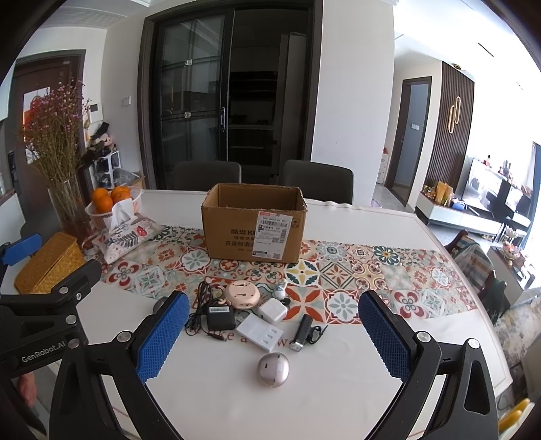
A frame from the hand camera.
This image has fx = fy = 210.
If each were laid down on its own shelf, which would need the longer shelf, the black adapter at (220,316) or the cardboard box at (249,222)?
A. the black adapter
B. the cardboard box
B. the cardboard box
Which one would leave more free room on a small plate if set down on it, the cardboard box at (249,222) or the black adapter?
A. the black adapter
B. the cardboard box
A. the black adapter
